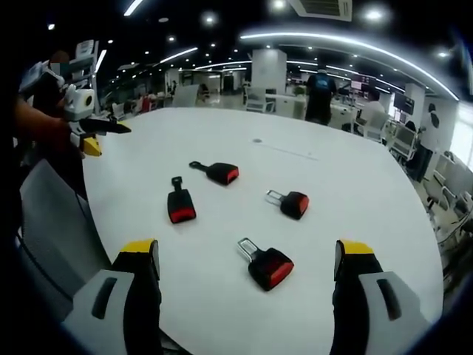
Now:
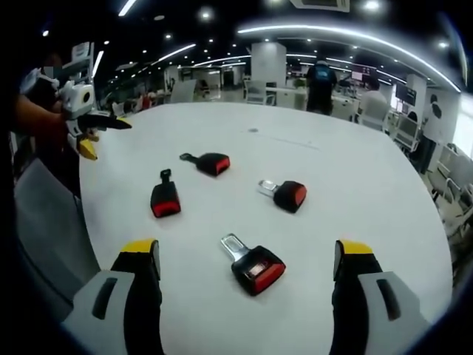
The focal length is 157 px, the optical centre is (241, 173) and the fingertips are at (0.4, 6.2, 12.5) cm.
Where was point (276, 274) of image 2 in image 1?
[286, 271]
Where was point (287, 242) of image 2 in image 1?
[294, 245]
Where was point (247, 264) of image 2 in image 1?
[262, 263]
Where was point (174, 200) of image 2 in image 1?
[190, 207]
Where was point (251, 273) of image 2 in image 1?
[267, 270]
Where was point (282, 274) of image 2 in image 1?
[291, 271]
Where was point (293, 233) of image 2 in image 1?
[298, 237]
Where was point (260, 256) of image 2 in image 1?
[273, 256]
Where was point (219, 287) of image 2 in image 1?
[237, 284]
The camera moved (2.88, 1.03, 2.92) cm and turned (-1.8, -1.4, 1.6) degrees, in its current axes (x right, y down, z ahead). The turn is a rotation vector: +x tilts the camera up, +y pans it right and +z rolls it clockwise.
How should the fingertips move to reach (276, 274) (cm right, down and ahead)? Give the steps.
Same point in image 1: (286, 271)
Lens distortion: too large to triangulate
Depth by eye ≈ 14.1 cm
Right of the camera ≈ 3.7 cm
Down from the camera ≈ 10.8 cm
Offset = (right, down, depth) - fingertips = (3.7, 10.8, 14.1) - (0.4, 6.2, 12.5) = (3.3, 4.6, 1.6) cm
Between the fingers? no
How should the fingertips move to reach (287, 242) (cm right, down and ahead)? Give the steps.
Same point in image 1: (294, 245)
Lens distortion: too large to triangulate
Depth by eye ≈ 19.9 cm
Right of the camera ≈ 6.5 cm
Down from the camera ≈ 9.7 cm
Offset = (right, down, depth) - fingertips = (6.5, 9.7, 19.9) - (0.4, 6.2, 12.5) = (6.1, 3.5, 7.4) cm
Between the fingers? no
